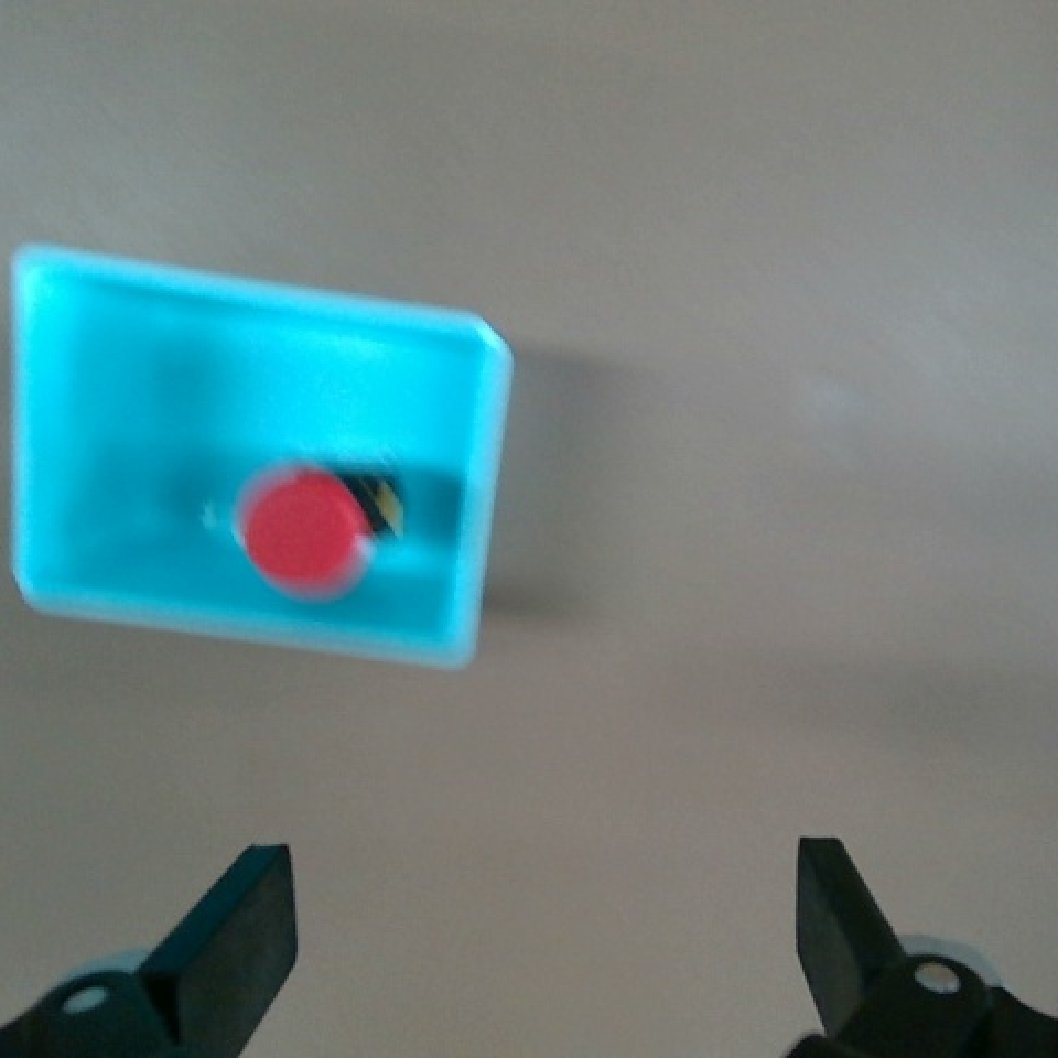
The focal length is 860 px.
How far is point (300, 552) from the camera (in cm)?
25.8
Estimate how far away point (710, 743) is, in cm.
36.4
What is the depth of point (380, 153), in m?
0.309
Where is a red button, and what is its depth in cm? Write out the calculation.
Location: (305, 530)
Edge pixels: (241, 532), (371, 532)
Apparent span = 371 - 241 = 130 px
Real span ≈ 3.9 cm
Distance from the camera = focal length × real span / apparent span = 860 × 3.9 / 130 = 25.8 cm
